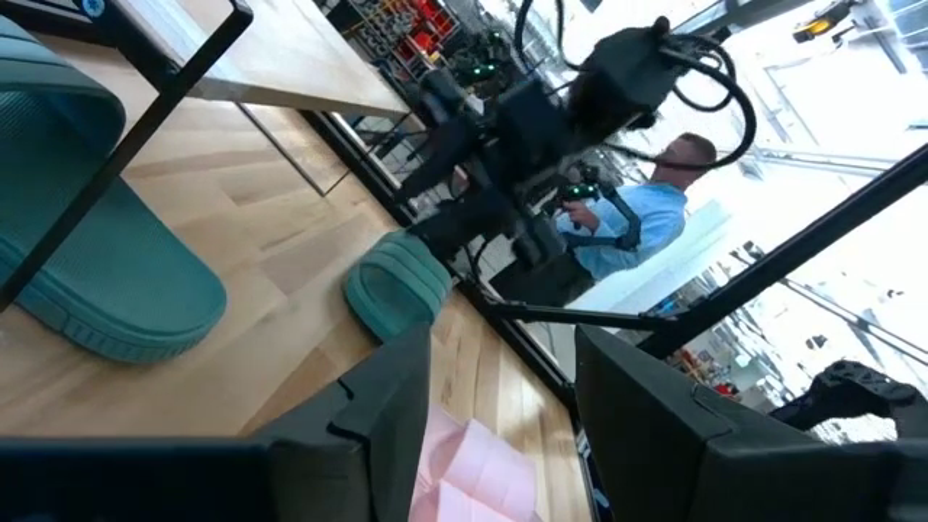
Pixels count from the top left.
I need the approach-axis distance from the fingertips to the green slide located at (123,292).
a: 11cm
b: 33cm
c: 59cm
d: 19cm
a
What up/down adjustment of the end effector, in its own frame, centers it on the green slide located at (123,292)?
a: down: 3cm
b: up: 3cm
a
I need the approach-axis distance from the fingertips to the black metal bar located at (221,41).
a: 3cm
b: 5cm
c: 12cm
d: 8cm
d
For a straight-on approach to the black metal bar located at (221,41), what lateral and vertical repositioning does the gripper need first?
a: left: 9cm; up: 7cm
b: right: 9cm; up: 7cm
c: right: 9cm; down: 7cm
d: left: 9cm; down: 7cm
a
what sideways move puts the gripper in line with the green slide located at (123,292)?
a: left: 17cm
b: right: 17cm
a
